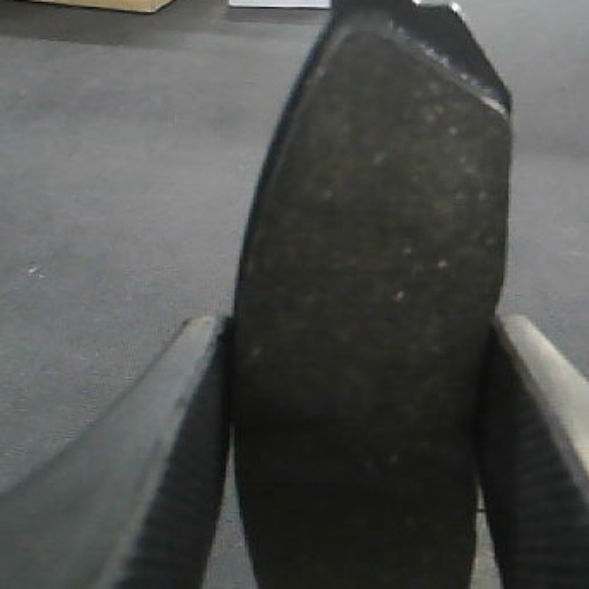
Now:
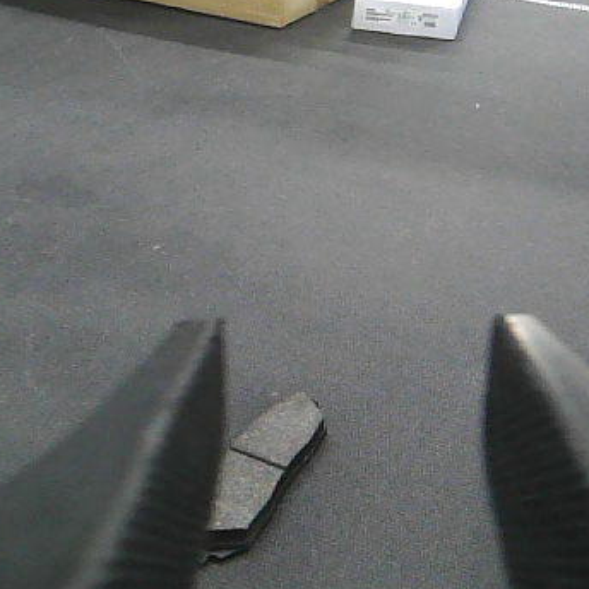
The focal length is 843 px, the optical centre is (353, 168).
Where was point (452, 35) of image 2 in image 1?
[332, 3]
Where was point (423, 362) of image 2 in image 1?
hidden
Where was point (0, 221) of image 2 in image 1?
out of view
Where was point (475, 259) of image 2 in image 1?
hidden
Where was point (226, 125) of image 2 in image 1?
[101, 125]
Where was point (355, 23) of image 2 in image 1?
[231, 0]
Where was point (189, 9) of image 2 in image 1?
[50, 2]
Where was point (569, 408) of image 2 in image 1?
on the gripper
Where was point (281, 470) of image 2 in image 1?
hidden
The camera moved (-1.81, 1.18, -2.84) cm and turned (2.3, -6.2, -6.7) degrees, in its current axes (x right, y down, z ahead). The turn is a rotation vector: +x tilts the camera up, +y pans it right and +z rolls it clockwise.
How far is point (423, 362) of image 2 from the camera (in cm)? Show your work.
Same point in image 1: hidden, so can't triangulate
Depth by eye ≈ 52.4 cm
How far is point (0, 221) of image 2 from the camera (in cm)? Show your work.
Same point in image 1: out of view, so can't triangulate
Depth by eye ≈ 64.4 cm
